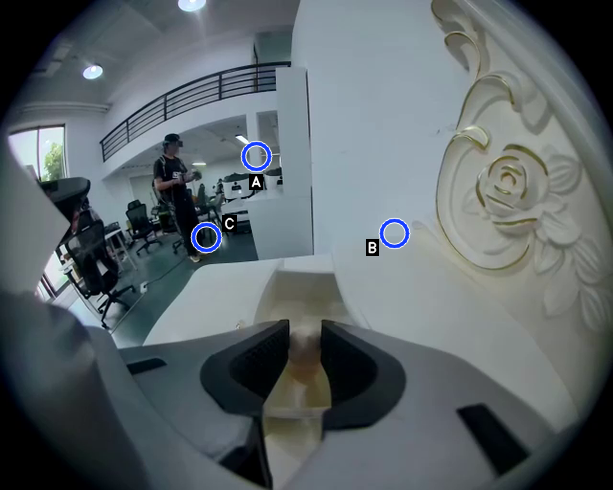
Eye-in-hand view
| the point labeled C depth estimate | 2.50 meters |
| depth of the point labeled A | 2.68 meters |
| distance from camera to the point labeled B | 0.25 meters |
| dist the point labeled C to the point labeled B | 3.12 meters |
